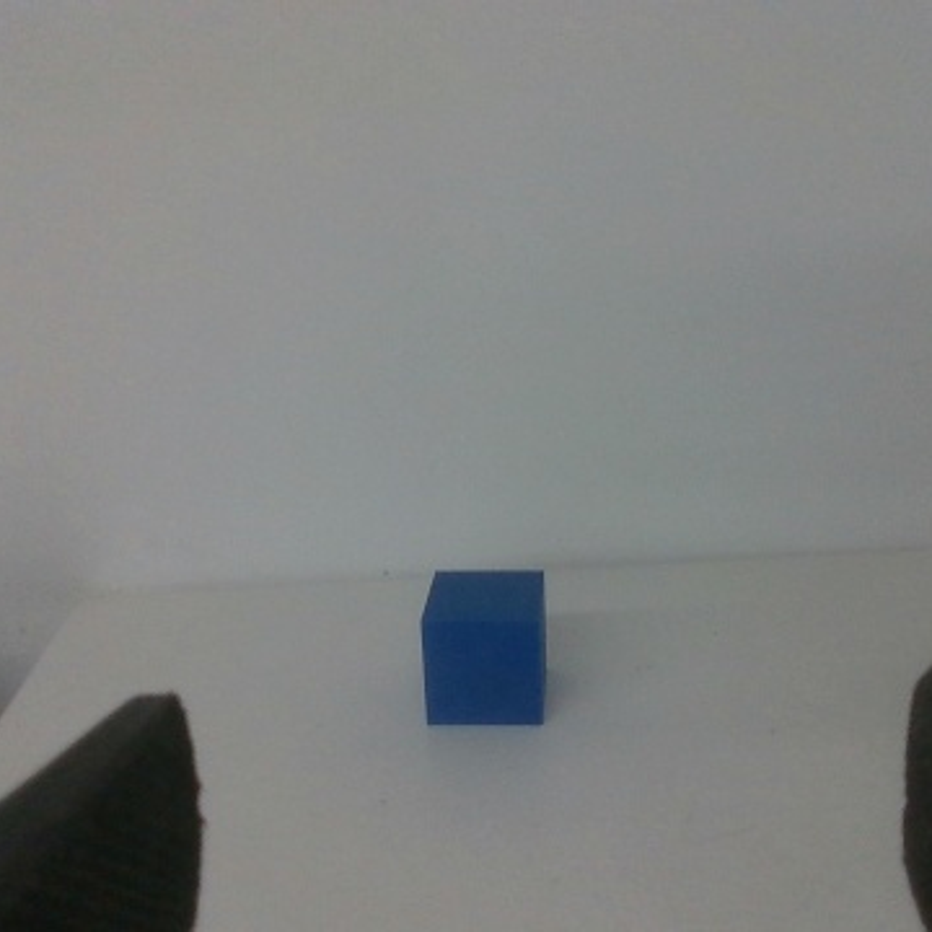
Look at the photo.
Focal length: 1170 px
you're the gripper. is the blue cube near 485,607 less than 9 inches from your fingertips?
nope
